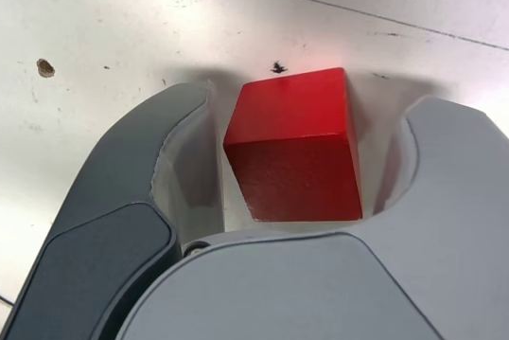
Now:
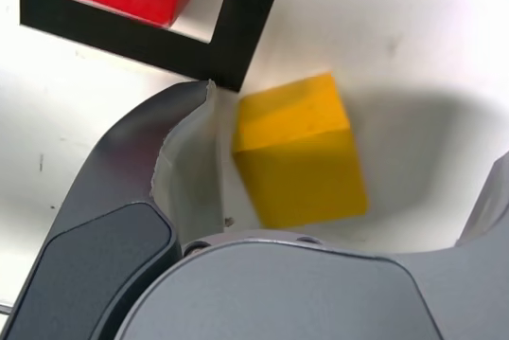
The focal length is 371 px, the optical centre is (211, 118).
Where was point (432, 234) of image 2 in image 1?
out of view
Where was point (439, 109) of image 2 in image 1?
out of view
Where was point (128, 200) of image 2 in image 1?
on the gripper
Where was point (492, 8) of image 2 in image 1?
out of view
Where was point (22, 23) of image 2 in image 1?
out of view
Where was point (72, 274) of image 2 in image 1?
on the gripper
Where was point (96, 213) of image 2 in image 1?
on the gripper
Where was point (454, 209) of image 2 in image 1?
out of view
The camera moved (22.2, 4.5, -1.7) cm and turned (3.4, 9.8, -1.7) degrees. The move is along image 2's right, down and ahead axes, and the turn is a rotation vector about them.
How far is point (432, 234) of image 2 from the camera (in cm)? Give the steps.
In image 1: out of view, so can't triangulate
Depth by eye ≈ 18.5 cm
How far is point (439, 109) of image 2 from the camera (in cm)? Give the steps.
In image 1: out of view, so can't triangulate
Depth by eye ≈ 14.9 cm
